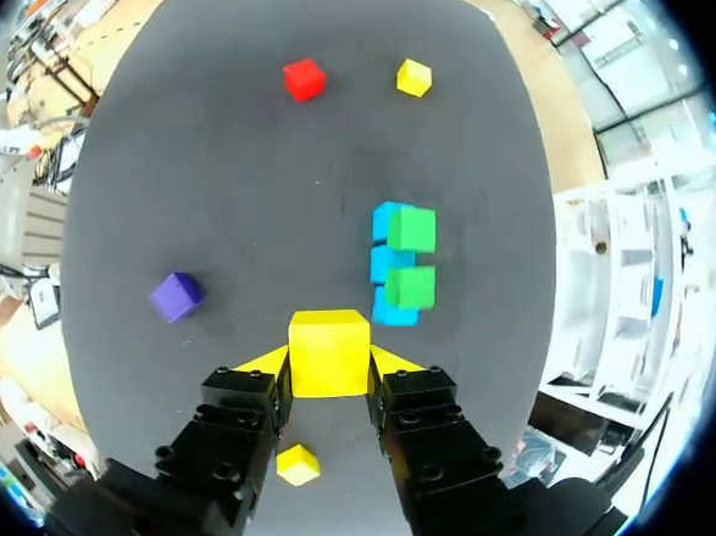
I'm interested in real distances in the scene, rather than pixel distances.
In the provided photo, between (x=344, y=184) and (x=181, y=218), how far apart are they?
15.5 centimetres

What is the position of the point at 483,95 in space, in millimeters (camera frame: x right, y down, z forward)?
(185, -241, 275)

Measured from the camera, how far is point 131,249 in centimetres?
17.6

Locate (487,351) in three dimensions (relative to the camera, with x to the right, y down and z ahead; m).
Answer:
(0.153, 0.099, 0.266)

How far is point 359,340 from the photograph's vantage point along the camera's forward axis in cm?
10.3

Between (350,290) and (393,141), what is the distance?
0.154m

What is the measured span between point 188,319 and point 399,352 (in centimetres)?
19.9

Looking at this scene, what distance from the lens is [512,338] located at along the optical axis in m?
0.277

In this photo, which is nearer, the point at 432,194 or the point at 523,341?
the point at 432,194

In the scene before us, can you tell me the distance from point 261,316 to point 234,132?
6.88 inches

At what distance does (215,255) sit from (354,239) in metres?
0.124

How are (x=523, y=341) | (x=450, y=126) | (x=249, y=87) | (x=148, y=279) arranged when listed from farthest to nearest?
(x=523, y=341) → (x=450, y=126) → (x=249, y=87) → (x=148, y=279)

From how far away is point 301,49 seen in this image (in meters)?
0.216

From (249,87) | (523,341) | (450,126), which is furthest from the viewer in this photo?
(523,341)

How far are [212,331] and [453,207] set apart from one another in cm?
26.3

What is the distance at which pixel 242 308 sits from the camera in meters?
0.204

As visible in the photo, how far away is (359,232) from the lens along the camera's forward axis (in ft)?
0.751

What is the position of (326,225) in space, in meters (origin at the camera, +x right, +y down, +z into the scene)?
(-0.027, -0.037, 0.222)

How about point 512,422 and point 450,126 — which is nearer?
point 450,126

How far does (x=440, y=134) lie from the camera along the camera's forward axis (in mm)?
253

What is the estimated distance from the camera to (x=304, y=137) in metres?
0.217

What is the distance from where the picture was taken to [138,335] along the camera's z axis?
17.7cm

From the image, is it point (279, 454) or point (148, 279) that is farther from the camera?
point (279, 454)
